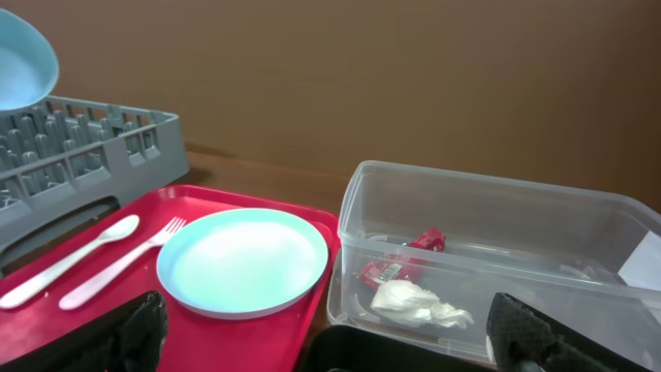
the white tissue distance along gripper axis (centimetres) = 15.4
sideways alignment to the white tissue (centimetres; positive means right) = 7.0
